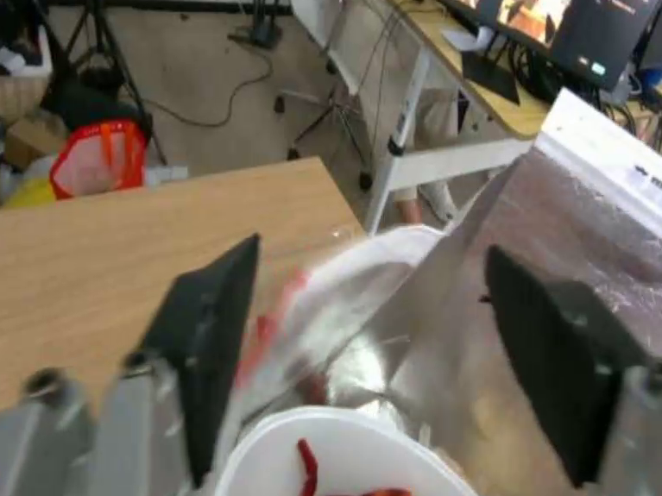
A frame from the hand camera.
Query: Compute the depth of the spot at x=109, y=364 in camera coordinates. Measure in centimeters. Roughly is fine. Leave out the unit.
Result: 45
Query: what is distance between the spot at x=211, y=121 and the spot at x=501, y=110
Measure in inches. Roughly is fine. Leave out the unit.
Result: 60
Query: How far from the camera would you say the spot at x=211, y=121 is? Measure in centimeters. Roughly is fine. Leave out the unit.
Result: 216
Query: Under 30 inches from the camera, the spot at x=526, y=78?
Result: no
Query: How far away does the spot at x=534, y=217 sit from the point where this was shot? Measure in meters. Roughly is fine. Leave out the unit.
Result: 0.28
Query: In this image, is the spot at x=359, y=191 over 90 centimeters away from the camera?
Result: yes
